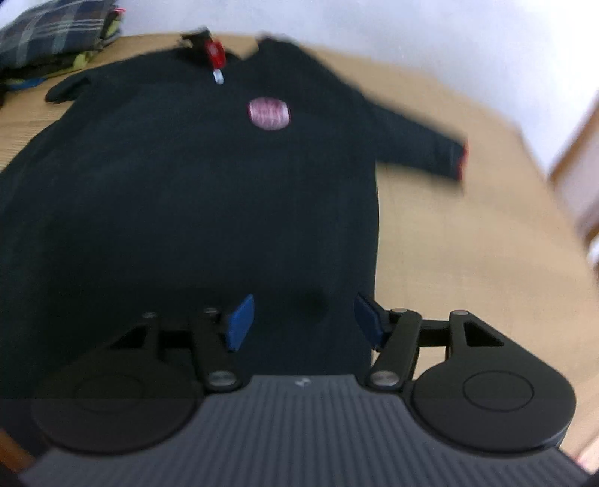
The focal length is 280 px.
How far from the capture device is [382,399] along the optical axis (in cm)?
5.3

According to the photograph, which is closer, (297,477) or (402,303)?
(297,477)

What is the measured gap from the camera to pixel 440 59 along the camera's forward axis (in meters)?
0.517

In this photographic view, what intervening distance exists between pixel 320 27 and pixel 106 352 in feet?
2.267

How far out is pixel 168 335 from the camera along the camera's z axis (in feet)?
0.284

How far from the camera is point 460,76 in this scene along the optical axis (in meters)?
0.542

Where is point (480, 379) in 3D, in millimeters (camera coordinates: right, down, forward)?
(42, 31, 54)

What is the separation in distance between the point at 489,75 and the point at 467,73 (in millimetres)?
71

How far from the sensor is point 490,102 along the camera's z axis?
1.894 ft

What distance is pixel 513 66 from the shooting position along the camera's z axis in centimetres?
47.2

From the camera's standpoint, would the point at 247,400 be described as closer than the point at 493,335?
Yes

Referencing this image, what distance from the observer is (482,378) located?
54 millimetres

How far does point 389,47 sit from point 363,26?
0.079 m

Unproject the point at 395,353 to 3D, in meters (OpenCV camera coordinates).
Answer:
(0.025, 0.028, 0.072)

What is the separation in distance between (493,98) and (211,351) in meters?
0.861

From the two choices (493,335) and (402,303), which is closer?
(493,335)

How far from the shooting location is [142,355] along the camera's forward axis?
0.209 feet
